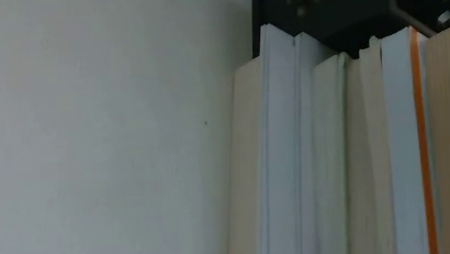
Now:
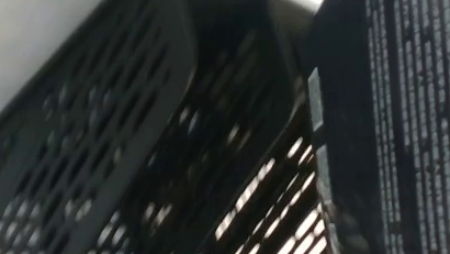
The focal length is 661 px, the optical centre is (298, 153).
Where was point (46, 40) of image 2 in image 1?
out of view
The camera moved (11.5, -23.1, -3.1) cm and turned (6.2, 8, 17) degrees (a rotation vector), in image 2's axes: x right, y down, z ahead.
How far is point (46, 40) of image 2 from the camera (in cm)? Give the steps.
Match in image 1: out of view, so can't triangulate
Depth ≈ 43.5 cm
